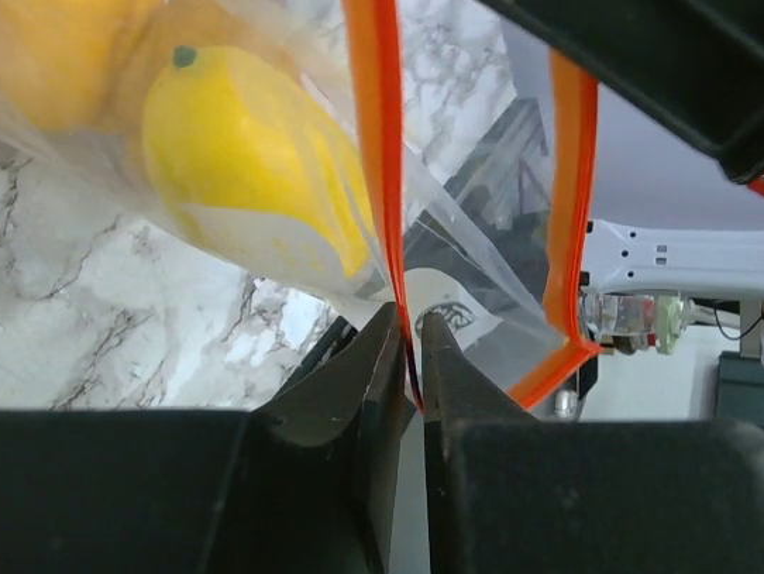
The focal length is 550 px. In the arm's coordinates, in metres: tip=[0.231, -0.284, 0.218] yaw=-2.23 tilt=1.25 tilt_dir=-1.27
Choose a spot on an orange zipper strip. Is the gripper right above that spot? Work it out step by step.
Orange zipper strip: at (575, 89)
Going straight down, the gripper lands at: (40, 300)
Offset right in the image ≈ 0.018 m
Offset up in the image ≈ 0.062 m
Image right, in the arm's axes = (cos(yaw), sin(yaw)) = (cos(-2.23), sin(-2.23)) = (-0.612, -0.790)
Image up, in the arm's axes = (-sin(yaw), cos(yaw)) = (0.790, -0.612)
Move = offset right × image right + offset up × image up = 0.018 × (-0.612, -0.790) + 0.062 × (0.790, -0.612) = (0.038, -0.052) m
New position = tip + move = (0.231, -0.284) + (0.038, -0.052) = (0.269, -0.336) m
Distance to move = √(0.038² + (-0.052)²) = 0.064 m
Lined up (within 0.02 m)? 0.064 ≥ 0.02, so no
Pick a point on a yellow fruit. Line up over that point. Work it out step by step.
Yellow fruit: at (237, 136)
Going straight down, the gripper lands at: (40, 300)
Offset right in the image ≈ 0.000 m
Offset up in the image ≈ 0.059 m
Image right, in the arm's axes = (cos(yaw), sin(yaw)) = (cos(-2.23), sin(-2.23)) = (-0.612, -0.790)
Image up, in the arm's axes = (-sin(yaw), cos(yaw)) = (0.790, -0.612)
Move = offset right × image right + offset up × image up = 0.000 × (-0.612, -0.790) + 0.059 × (0.790, -0.612) = (0.047, -0.036) m
New position = tip + move = (0.231, -0.284) + (0.047, -0.036) = (0.278, -0.320) m
Distance to move = √(0.047² + (-0.036)²) = 0.059 m
Lined up before moving (within 0.02 m)? 0.059 ≥ 0.02, so no
